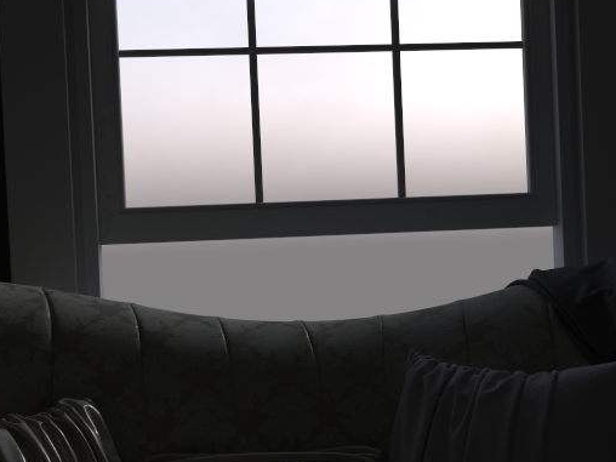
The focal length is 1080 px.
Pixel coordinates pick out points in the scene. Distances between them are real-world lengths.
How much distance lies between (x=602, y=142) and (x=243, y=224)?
3.57ft

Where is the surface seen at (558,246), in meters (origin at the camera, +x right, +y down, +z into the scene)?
(0.76, 0.05, 3.23)

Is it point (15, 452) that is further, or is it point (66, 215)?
point (66, 215)

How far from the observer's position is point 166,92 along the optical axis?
10.4 ft

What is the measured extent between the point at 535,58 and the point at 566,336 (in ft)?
3.36

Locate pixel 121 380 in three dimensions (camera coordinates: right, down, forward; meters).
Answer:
(-0.43, 0.35, 2.48)

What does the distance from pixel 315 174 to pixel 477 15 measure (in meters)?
0.69

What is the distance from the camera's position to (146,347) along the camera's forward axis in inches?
100

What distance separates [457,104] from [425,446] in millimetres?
1258

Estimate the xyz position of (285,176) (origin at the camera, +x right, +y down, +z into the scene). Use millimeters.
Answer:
(-66, -161, 3204)

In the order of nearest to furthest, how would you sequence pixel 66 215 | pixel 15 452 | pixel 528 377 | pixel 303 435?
pixel 15 452 → pixel 528 377 → pixel 303 435 → pixel 66 215

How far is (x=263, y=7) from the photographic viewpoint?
3212 mm

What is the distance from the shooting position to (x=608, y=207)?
317cm

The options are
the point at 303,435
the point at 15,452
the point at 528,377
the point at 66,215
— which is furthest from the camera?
the point at 66,215

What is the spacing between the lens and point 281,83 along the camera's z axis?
10.5ft

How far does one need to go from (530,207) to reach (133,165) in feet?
3.90

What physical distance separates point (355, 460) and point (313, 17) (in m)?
1.42

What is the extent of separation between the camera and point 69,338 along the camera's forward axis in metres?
2.50

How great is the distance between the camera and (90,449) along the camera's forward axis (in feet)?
7.42

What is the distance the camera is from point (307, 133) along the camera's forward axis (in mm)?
3214

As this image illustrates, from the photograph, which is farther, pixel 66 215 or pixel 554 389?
pixel 66 215

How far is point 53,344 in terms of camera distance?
2486 mm

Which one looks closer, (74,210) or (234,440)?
(234,440)
